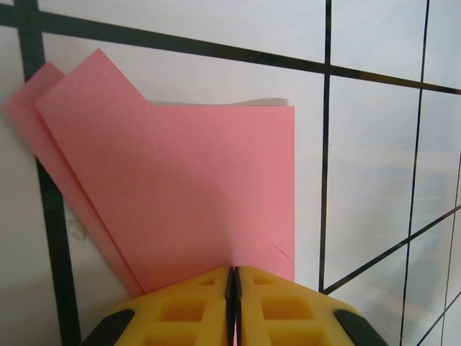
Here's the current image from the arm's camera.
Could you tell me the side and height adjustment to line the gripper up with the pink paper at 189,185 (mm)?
left: 12 mm, up: 34 mm
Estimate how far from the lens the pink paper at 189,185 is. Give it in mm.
80 mm
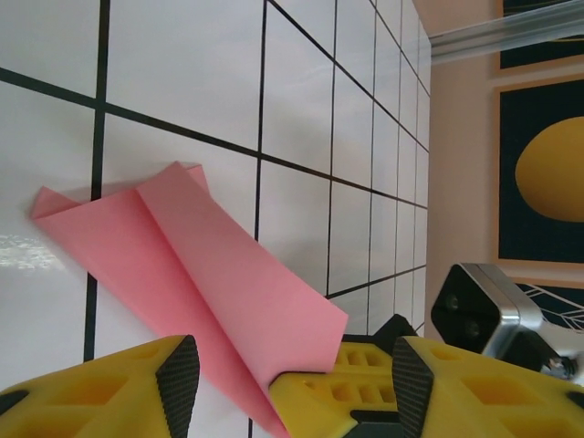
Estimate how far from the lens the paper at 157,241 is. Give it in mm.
155 mm
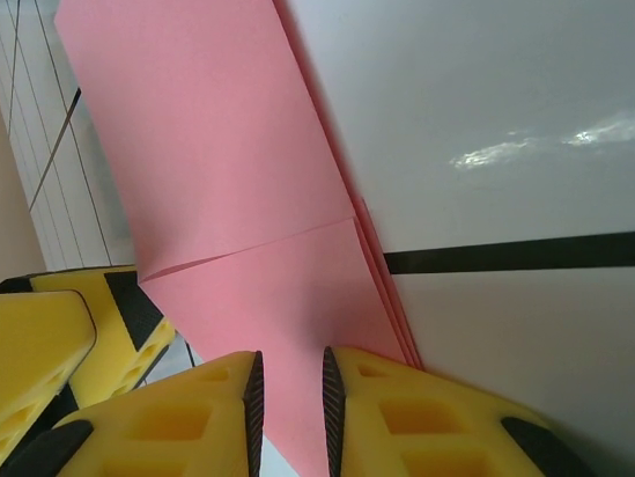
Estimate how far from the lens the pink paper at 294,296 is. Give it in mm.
101 mm
